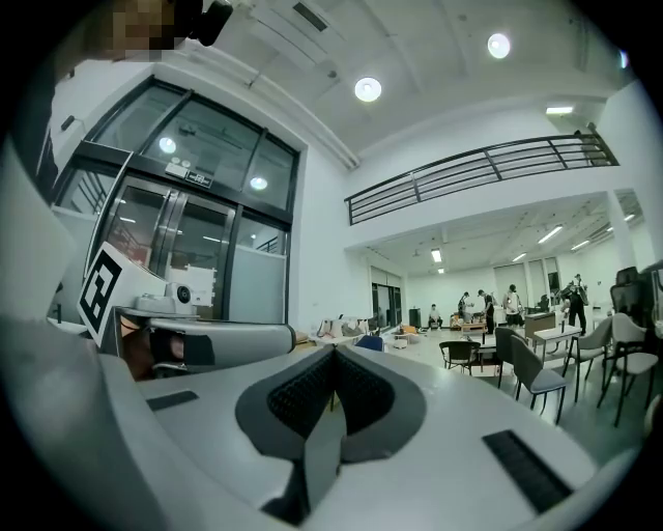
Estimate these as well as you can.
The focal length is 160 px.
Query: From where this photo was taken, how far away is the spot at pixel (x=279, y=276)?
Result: About 252.6 centimeters.
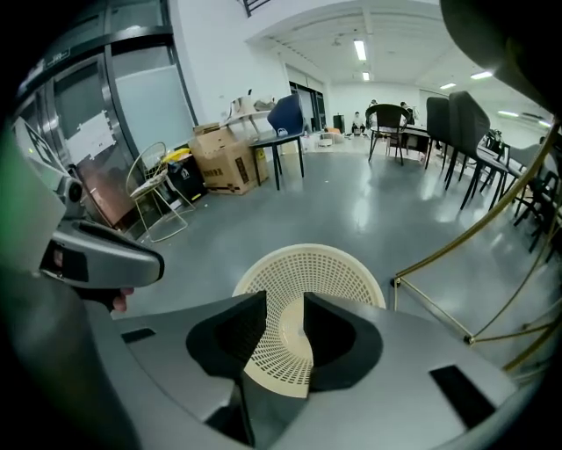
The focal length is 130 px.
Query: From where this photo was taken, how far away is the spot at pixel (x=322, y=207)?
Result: About 87.3 centimeters.
